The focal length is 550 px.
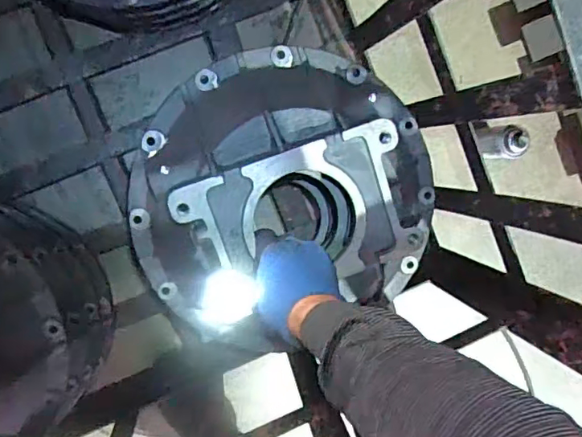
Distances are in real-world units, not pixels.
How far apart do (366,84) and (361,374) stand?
1.329 feet

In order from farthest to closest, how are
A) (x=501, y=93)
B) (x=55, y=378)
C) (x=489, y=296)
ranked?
(x=489, y=296) → (x=55, y=378) → (x=501, y=93)

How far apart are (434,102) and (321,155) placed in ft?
0.644

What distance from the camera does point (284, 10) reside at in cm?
99.0

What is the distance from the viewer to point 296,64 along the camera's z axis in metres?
0.669

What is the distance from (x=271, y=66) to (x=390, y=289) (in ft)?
1.098

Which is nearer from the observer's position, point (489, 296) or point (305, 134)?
point (305, 134)

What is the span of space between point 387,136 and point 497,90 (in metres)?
0.122

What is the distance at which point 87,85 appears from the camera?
2.954ft

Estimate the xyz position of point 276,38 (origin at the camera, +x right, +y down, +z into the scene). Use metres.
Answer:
(-0.026, -0.329, 1.007)

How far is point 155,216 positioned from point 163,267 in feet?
0.222

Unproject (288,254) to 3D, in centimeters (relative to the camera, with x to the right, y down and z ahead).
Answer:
(-0.2, 3.9, 60.0)

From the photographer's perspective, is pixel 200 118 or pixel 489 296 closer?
pixel 200 118

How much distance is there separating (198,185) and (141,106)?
47.1 cm

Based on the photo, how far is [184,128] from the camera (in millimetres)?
658

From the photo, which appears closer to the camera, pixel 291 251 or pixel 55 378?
pixel 291 251

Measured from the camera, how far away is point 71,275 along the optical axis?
775 millimetres

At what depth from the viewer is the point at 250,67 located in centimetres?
66.3

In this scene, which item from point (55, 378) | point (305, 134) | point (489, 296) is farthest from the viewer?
point (489, 296)

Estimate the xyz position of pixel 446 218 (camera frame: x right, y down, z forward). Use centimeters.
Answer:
(26.2, 0.1, 92.8)

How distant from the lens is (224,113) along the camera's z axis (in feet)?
2.161

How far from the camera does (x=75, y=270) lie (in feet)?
2.629

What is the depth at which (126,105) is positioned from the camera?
0.968 m
